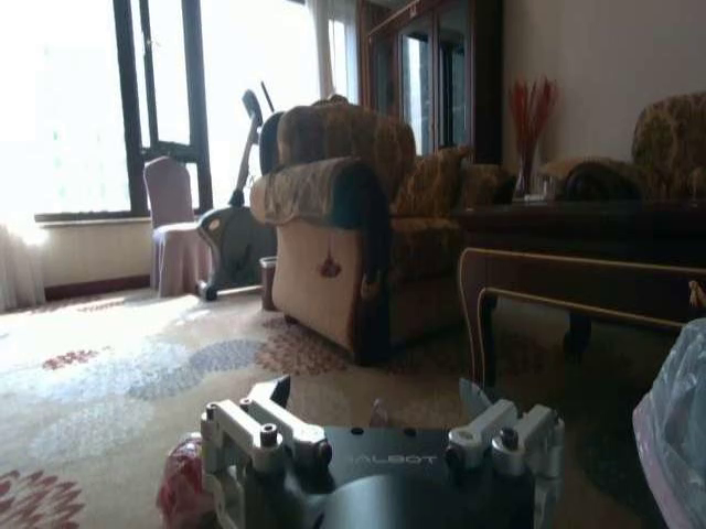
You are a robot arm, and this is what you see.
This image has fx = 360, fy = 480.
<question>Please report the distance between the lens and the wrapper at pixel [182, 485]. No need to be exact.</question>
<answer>77 cm, roughly.</answer>
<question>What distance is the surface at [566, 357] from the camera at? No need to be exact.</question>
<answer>153 cm from the camera.</answer>
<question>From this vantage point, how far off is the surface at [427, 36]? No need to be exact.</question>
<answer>Its depth is about 357 cm.</answer>
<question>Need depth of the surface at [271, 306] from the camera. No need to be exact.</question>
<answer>Estimated at 235 cm.</answer>
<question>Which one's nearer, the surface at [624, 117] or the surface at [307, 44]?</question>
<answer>That's the surface at [624, 117].</answer>
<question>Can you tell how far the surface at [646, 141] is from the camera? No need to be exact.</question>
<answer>Its depth is about 220 cm.</answer>
